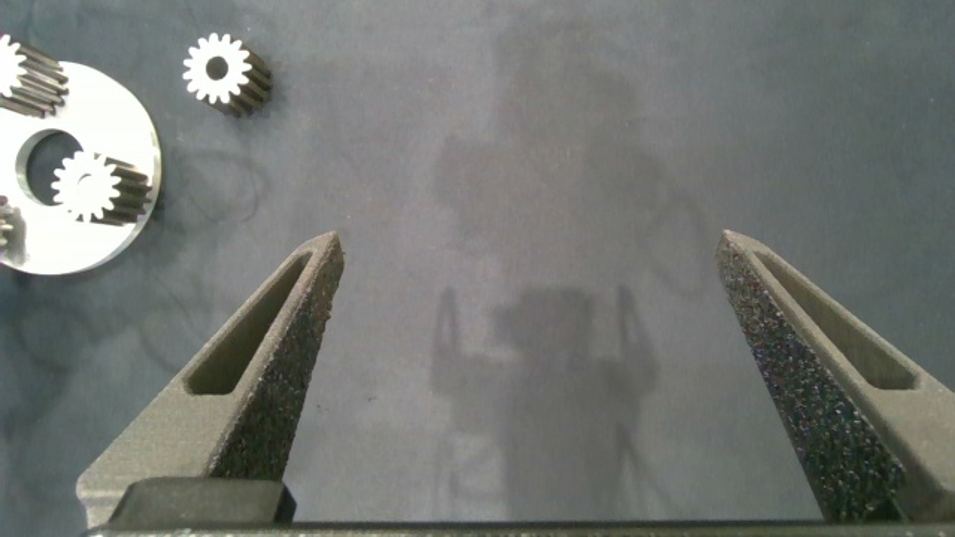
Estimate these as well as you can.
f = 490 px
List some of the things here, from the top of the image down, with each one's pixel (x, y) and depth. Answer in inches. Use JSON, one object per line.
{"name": "silver metal gear", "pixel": [223, 73], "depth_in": 11.6}
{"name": "round metal plate", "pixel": [102, 115], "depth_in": 12.1}
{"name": "silver metal gear", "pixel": [91, 187], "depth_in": 11.0}
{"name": "silver metal gear", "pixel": [6, 212], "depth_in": 12.1}

